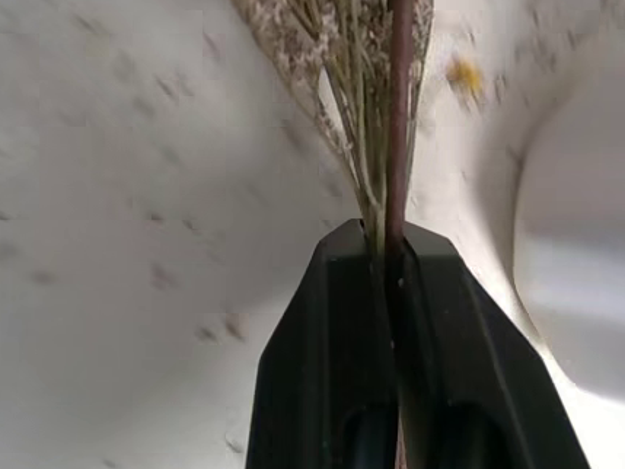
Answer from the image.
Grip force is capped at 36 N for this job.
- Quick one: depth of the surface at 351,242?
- 9.1 cm
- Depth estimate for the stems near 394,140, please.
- 8.1 cm
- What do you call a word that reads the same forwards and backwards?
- A palindrome
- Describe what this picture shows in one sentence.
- A black gripper holds a bunch of dried stems above a pale surface scattered with small bits of debris, with a white object at the right edge.
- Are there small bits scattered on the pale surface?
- Yes, there are.
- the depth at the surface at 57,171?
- 9.0 cm
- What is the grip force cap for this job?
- The grip force is capped at 36 N.
